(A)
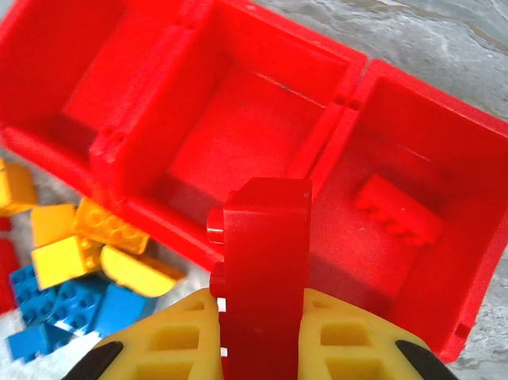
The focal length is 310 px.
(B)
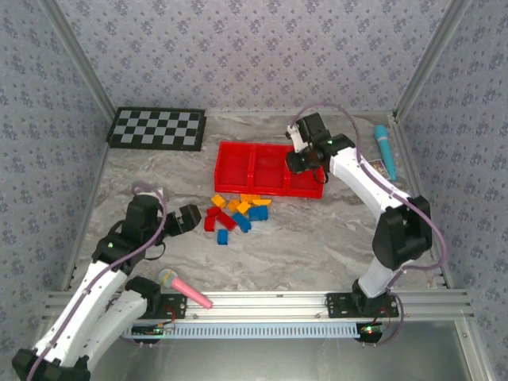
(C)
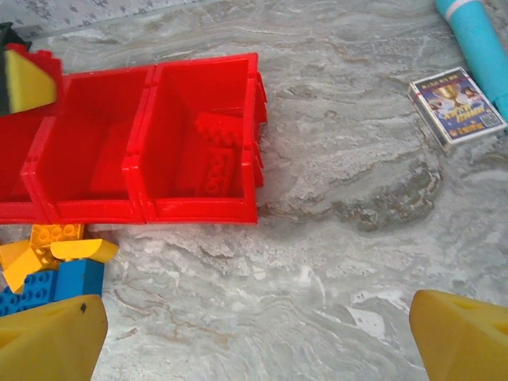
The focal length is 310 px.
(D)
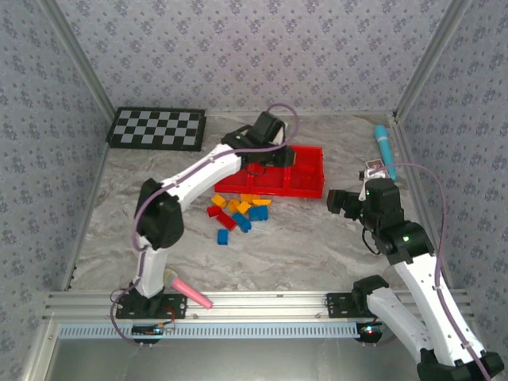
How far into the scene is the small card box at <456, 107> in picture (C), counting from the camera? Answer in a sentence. The range from the camera to the small card box at <456, 107> in picture (C) is 328 millimeters.
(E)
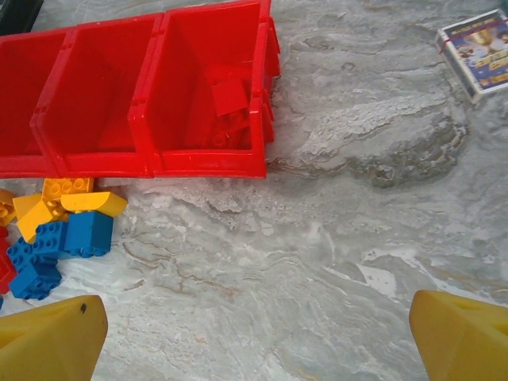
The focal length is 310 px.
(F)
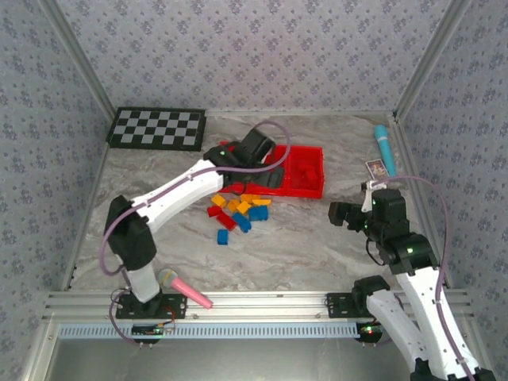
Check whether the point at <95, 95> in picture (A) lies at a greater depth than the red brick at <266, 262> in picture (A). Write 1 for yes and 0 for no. 1
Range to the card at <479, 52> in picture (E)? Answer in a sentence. The estimated depth of the card at <479, 52> in picture (E) from the camera is 299 millimeters.
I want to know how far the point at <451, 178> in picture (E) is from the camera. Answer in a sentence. Looking through the camera, the point at <451, 178> in picture (E) is about 281 millimeters away.
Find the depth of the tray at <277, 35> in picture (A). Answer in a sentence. From where the picture was taken, the tray at <277, 35> in picture (A) is about 208 millimeters away.
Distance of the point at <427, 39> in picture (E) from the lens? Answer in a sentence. The estimated depth of the point at <427, 39> in picture (E) from the camera is 339 millimeters.
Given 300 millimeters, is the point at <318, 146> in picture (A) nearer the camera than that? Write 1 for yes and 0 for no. 1
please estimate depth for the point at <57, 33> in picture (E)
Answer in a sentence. The point at <57, 33> in picture (E) lies at roughly 374 millimeters from the camera.
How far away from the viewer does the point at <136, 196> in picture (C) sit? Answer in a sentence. The depth at the point at <136, 196> in picture (C) is 315 millimeters.
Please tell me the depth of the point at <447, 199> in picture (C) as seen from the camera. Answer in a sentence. Along the camera's viewing axis, the point at <447, 199> in picture (C) is 308 millimeters out.
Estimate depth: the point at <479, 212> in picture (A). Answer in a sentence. The camera is separated from the point at <479, 212> in picture (A) by 202 millimeters.
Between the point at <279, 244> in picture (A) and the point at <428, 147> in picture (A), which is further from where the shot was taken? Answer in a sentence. Of the point at <428, 147> in picture (A) and the point at <279, 244> in picture (A), the more distant from the viewpoint is the point at <428, 147> in picture (A).
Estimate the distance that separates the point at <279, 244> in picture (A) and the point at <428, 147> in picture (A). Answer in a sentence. Measured point to point, the point at <279, 244> in picture (A) and the point at <428, 147> in picture (A) are 215 millimeters apart.
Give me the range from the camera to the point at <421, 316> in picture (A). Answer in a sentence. Along the camera's viewing axis, the point at <421, 316> in picture (A) is 203 millimeters out.
